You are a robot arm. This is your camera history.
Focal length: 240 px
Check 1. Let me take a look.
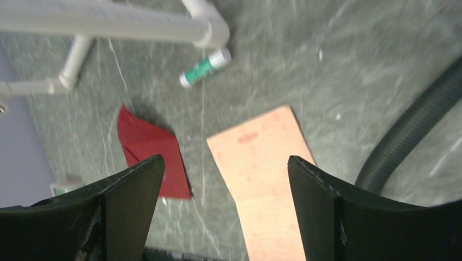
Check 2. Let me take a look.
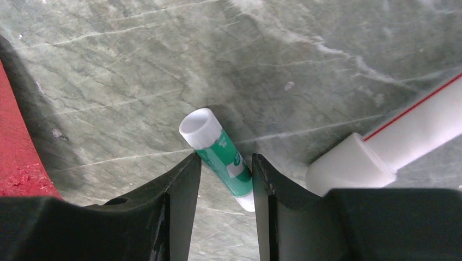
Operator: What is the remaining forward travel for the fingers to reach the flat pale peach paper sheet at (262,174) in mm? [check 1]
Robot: about 79 millimetres
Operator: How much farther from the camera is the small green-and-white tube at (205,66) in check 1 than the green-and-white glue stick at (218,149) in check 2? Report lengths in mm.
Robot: 176 millimetres
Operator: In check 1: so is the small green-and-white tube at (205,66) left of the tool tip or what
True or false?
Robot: true
